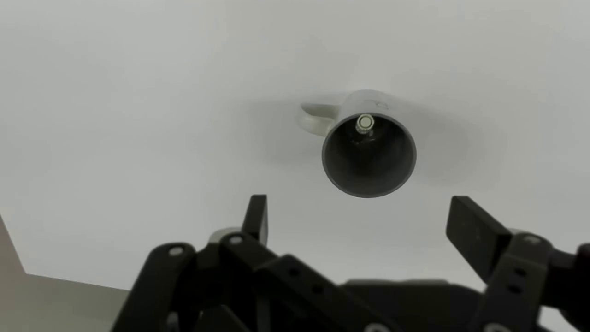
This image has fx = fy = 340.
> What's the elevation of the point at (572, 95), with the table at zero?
0.0 centimeters
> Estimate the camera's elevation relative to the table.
40.6 centimeters
